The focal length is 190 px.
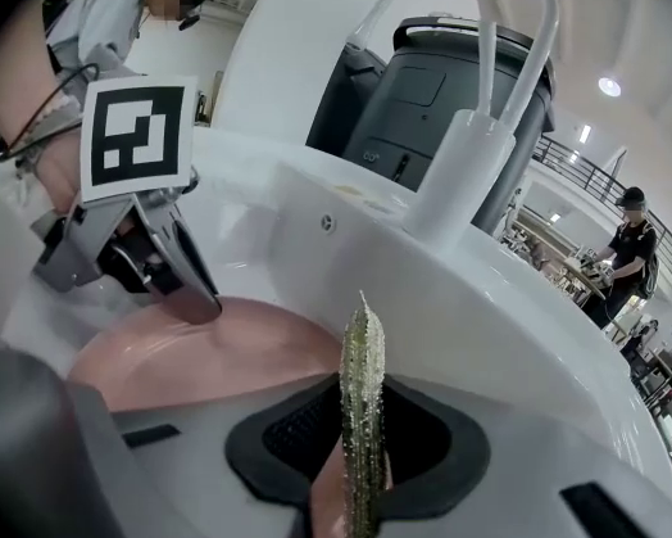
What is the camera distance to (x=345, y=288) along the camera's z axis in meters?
0.193

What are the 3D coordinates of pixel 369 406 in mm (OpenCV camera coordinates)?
(14, 63, 76)

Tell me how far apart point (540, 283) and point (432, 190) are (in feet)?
0.457

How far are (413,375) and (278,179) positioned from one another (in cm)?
32.3

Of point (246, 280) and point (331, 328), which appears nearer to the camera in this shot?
point (331, 328)

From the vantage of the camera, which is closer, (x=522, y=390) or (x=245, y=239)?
(x=522, y=390)

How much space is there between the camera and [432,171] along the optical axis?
0.137 m

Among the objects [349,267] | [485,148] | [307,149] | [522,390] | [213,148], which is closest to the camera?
[522,390]

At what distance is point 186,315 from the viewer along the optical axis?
0.151 meters

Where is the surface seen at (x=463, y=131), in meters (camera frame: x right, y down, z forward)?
(0.090, -0.104, 0.108)

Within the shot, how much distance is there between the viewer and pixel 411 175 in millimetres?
481

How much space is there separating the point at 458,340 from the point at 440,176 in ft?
0.410

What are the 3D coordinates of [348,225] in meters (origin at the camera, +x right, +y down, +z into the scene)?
(0.012, -0.045, 0.195)

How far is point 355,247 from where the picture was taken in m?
0.186

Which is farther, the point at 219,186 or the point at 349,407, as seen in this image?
the point at 219,186

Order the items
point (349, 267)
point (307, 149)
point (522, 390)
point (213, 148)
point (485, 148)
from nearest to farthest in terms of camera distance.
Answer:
point (522, 390) → point (485, 148) → point (349, 267) → point (213, 148) → point (307, 149)

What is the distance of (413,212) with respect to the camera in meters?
0.155

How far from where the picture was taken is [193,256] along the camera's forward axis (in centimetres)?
18.1

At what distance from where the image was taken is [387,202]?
0.239m

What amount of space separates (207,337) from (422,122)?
2.090ft

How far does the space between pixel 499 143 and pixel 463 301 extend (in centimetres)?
12.2

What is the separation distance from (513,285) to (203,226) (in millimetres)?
362

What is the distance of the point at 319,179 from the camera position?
0.821 feet
